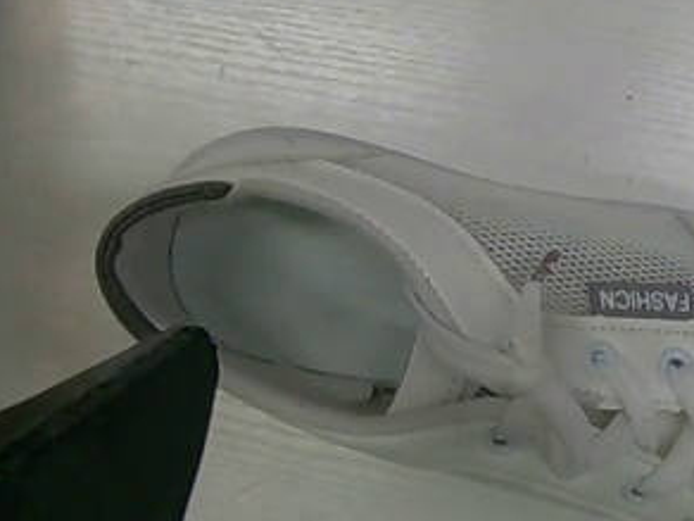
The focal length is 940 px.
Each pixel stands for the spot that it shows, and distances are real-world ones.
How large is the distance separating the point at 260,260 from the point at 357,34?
0.244 feet

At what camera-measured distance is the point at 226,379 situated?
228 millimetres

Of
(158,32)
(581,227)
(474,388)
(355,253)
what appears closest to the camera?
(474,388)

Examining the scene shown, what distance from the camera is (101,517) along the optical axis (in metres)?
0.116

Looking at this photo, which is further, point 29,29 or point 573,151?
point 29,29

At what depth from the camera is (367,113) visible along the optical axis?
0.288 metres

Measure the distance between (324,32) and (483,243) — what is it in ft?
0.325

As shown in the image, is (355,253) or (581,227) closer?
(581,227)

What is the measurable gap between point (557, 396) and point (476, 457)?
0.079 ft

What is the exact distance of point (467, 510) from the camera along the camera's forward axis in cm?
29.4

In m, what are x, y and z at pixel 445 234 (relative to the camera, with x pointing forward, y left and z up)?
(0.221, -0.023, 0.006)

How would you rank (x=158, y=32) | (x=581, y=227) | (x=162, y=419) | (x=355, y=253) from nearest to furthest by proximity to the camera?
1. (x=162, y=419)
2. (x=581, y=227)
3. (x=355, y=253)
4. (x=158, y=32)

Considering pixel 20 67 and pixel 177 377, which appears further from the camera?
pixel 20 67

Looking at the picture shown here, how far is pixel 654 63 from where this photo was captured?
0.269 meters

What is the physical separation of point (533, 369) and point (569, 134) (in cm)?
9.8

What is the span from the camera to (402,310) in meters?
0.267

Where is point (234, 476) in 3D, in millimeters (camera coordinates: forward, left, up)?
(308, 34, -68)

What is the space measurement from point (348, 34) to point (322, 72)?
0.046ft

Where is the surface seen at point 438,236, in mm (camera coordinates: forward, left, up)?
(220, -22, 6)

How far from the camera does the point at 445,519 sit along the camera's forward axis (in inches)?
11.64

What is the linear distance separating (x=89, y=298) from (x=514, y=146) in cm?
14.1

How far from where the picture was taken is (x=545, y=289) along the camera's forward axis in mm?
220

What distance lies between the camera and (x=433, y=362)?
215mm
